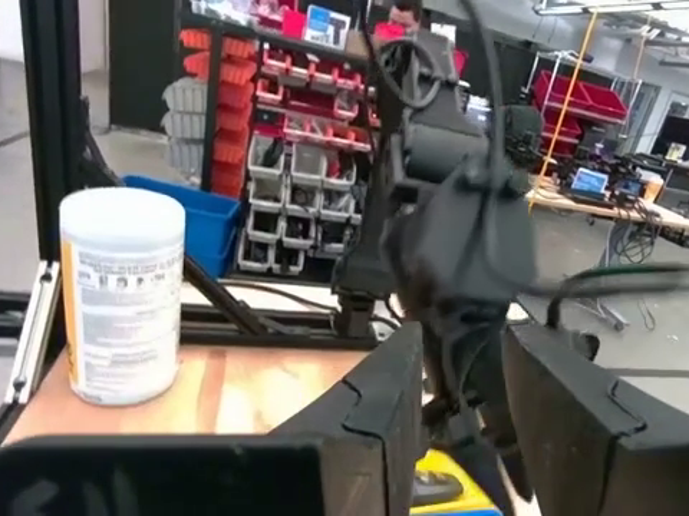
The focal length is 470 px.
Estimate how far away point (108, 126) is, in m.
3.903
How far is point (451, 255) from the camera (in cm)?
22.8
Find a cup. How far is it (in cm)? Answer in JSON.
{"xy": [125, 293], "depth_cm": 44.2}
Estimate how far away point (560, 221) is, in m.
5.037
